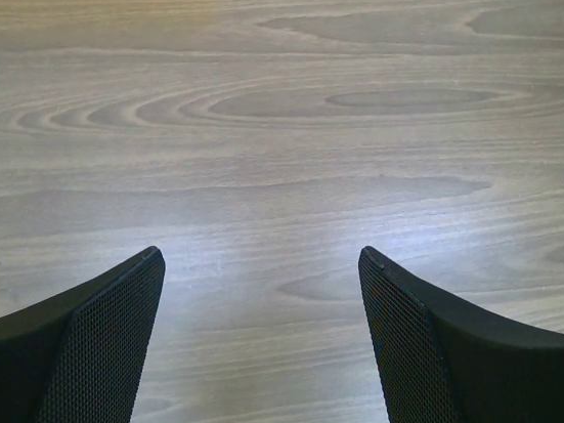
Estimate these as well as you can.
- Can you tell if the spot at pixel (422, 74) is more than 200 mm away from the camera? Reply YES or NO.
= YES.
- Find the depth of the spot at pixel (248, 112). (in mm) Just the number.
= 318
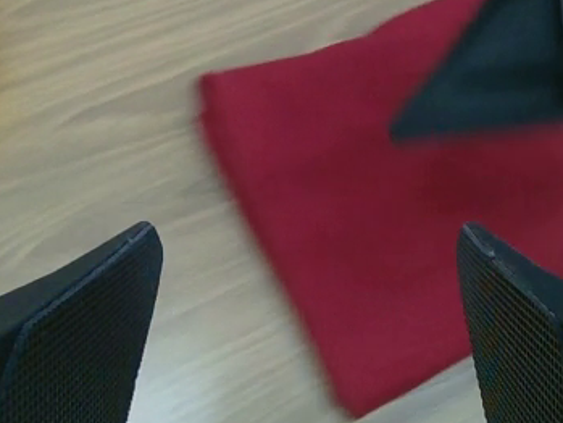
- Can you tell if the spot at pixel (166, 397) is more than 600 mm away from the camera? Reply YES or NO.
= NO.
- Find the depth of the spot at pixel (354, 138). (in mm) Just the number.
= 401
